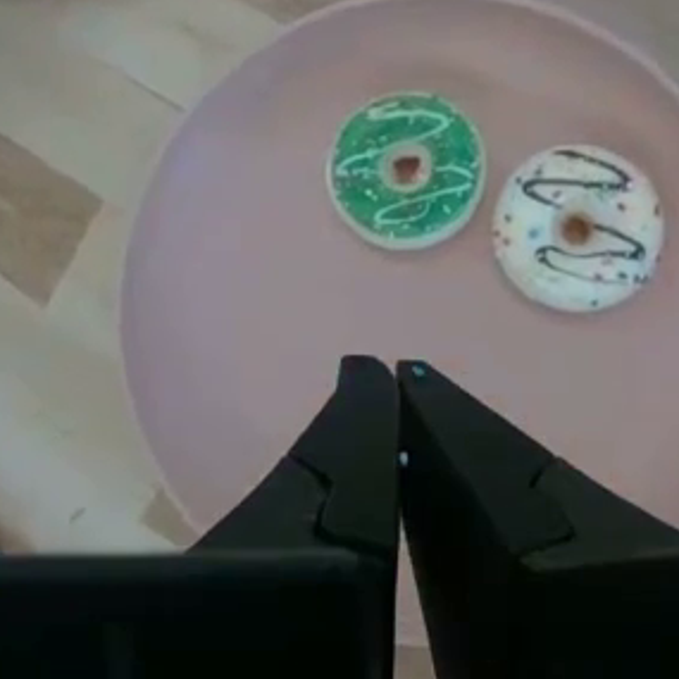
Input: Would the gripper, opening to 30 mm, be wide enough for the green donut at pixel (408, 153)? Reply YES or NO.
Output: NO
Input: Does the white donut at pixel (580, 229) have to move left or right to be centred horizontally in the picture?
Output: left
Input: Horizontal direction for moving the green donut at pixel (408, 153) to the white donut at pixel (580, 229)? (left/right)
Output: right
Input: Does the white donut at pixel (580, 229) span less than 90 mm in width? Reply YES or NO.
Output: YES
Input: With respect to the pink plate at pixel (260, 296), what is the relative position of the green donut at pixel (408, 153) along the camera's left/right, up/down and forward/back axes? Answer in millimetres. Roughly is fine. Count right and up and forward as positive.
Output: (+47, +45, -24)
